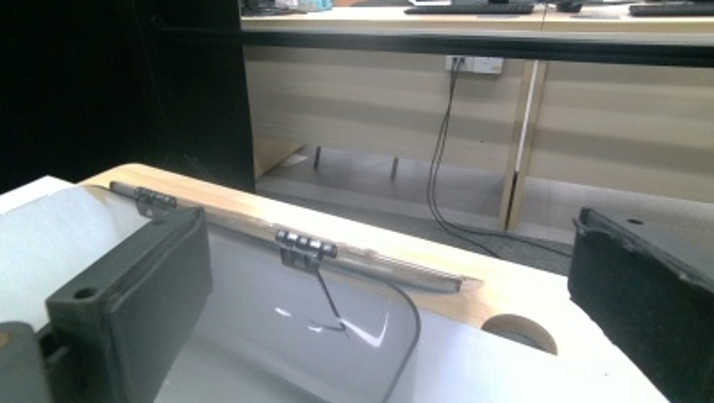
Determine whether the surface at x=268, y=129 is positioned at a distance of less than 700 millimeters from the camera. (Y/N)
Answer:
N.
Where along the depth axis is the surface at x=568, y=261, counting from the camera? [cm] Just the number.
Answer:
132.3
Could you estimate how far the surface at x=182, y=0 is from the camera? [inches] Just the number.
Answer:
44.9
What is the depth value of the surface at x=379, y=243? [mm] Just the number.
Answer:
371
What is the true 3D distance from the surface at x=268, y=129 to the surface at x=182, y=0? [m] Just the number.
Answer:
0.641
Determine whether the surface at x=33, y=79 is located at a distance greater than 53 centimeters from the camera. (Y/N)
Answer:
Y.
